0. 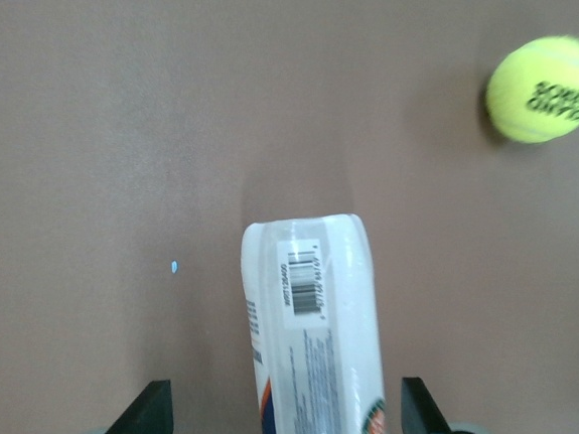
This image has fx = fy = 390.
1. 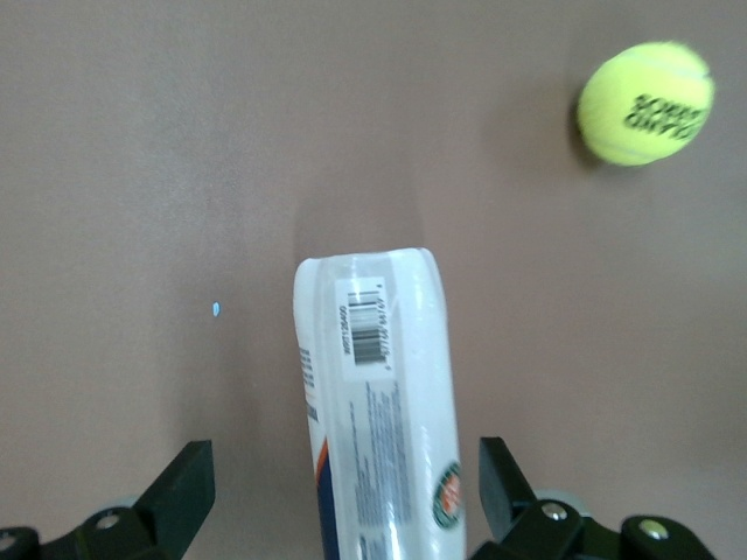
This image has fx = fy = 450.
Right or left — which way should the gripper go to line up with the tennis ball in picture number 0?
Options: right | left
right
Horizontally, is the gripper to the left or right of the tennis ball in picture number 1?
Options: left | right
left
